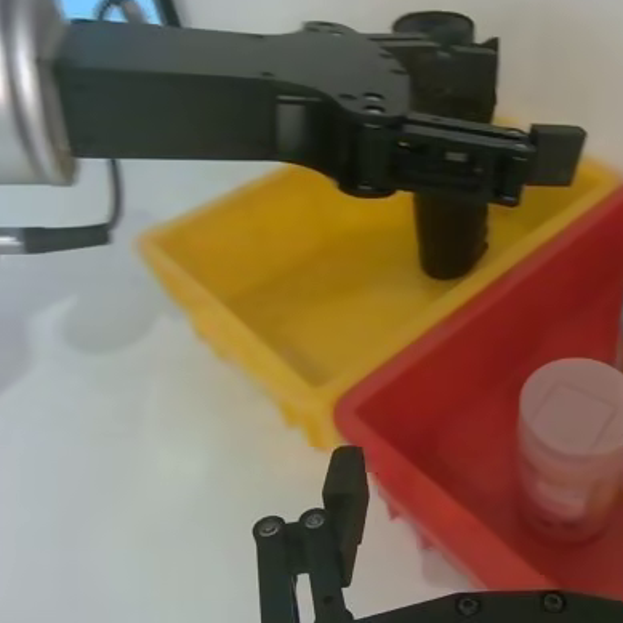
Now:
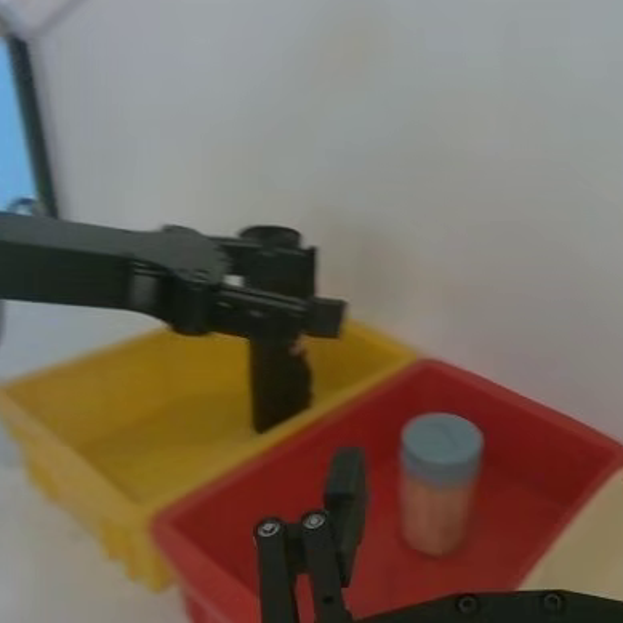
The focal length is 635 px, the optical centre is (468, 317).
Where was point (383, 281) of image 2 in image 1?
[576, 80]
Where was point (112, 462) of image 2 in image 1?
[277, 311]
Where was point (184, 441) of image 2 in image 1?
[350, 286]
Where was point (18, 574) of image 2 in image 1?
[202, 439]
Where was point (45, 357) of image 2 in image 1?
[193, 189]
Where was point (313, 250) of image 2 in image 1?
[495, 44]
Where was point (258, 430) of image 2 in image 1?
[431, 276]
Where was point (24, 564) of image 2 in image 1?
[206, 428]
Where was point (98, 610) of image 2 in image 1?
[286, 485]
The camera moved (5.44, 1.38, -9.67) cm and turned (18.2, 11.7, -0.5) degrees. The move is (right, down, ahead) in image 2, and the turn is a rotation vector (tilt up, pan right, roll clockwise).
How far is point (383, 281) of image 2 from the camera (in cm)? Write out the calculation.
In image 1: (576, 80)
Lens distortion: small
Without the rotation = (576, 80) rotated by (-18.2, -11.7, 0.5) degrees = (443, 294)
Parallax in x = 443 - 383 = 60 px
Pixels from centre = 443 - 468 = -25 px
Depth = (focal length * move right - pixels from centre * move ahead) / parallax = (635 * 5.44 - (-25) * (-9.67)) / 60 = (3454.4 - 241.75) / 60 = 3212.65 / 60 = 53.5 cm
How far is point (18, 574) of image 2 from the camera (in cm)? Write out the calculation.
In image 1: (202, 439)
Lens distortion: too large to triangulate
Depth: about 37.2 cm
